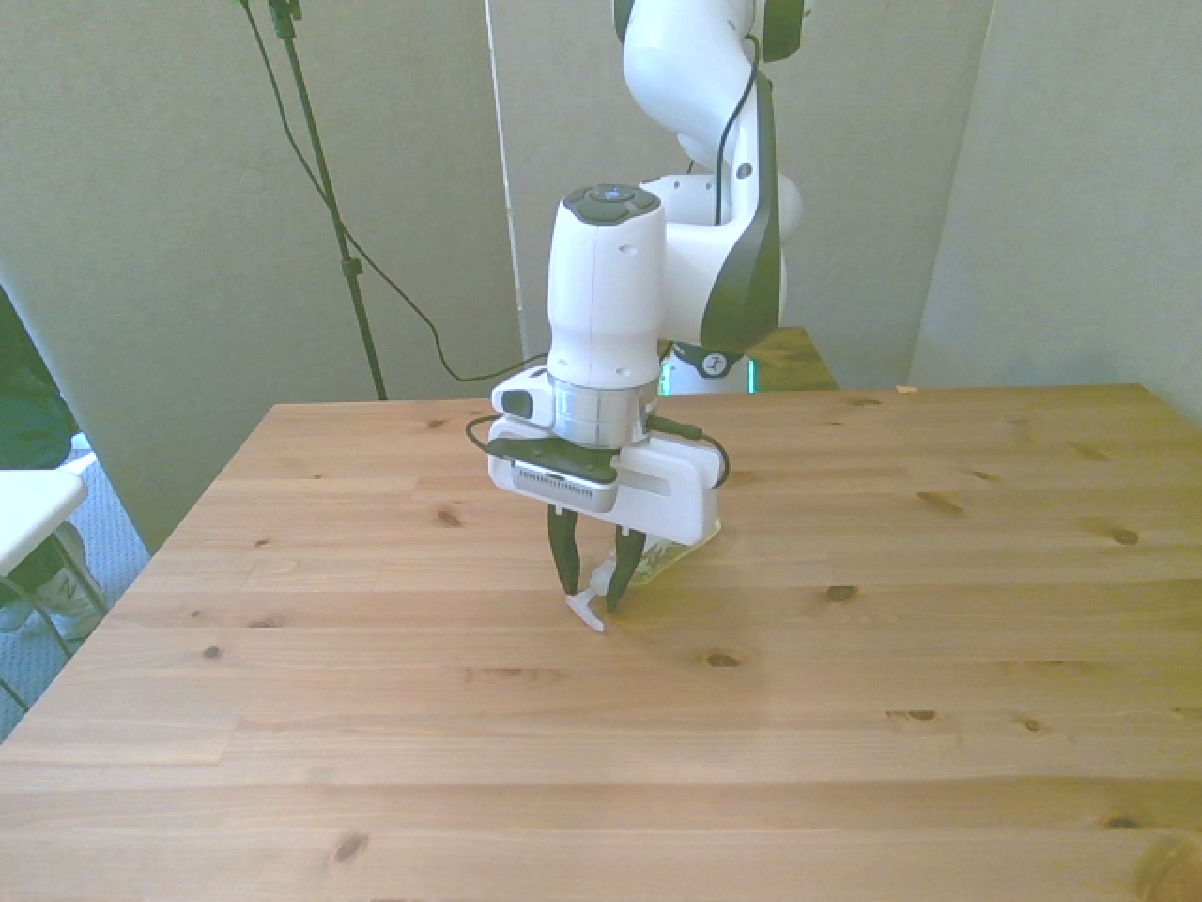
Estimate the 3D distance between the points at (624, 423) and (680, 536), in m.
0.101
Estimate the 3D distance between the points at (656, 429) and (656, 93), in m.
0.314
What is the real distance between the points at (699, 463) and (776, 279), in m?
0.154
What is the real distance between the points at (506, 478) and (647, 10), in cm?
42.4
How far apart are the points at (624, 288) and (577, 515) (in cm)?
22.7
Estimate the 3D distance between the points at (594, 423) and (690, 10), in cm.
37.3
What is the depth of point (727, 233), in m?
0.578
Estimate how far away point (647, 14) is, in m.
0.641
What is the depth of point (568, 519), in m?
0.636
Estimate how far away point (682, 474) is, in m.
0.555
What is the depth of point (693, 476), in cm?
55.3
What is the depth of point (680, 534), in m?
0.577
